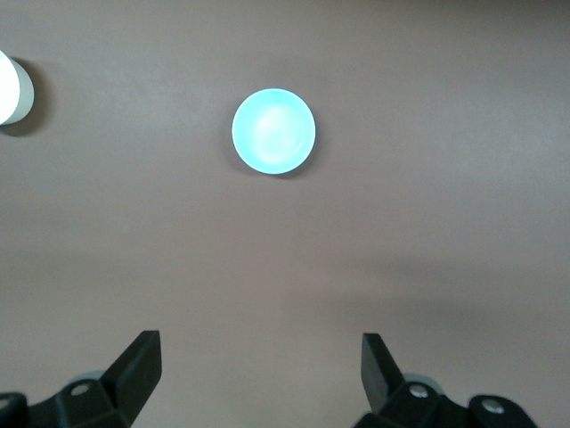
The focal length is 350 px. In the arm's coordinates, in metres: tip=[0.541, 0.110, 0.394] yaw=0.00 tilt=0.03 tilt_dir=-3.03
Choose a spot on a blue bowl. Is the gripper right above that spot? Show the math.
Blue bowl: at (272, 130)
Spot straight below the gripper: (284, 223)
Gap right in the picture ~ -0.015 m
Gap up in the picture ~ 0.145 m
Picture right, in the arm's axes = (cos(yaw), sin(yaw)) = (cos(0.00), sin(0.00)) = (1.000, 0.000)
Picture up, in the arm's axes = (-sin(yaw), cos(yaw)) = (0.000, 1.000)
Move = gap right * picture right + gap up * picture up = -0.015 * (1.000, 0.000) + 0.145 * (0.000, 1.000) = (-0.015, 0.145) m
Target = tip + move = (0.541, 0.110) + (-0.015, 0.145) = (0.526, 0.255) m
Distance to move = sqrt((-0.015)**2 + 0.145**2) = 0.146 m
Lined up (within 0.02 m)? 0.146 >= 0.02, so no
